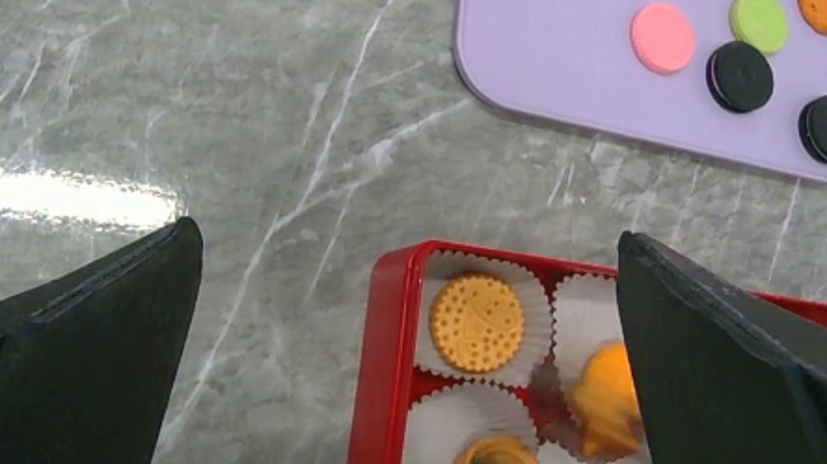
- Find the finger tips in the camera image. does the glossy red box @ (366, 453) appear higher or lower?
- Lower.
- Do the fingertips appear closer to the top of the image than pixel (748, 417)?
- Yes.
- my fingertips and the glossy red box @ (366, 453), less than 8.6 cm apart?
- No.
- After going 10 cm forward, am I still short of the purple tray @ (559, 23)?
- Yes.
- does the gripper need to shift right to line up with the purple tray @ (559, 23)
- Yes.
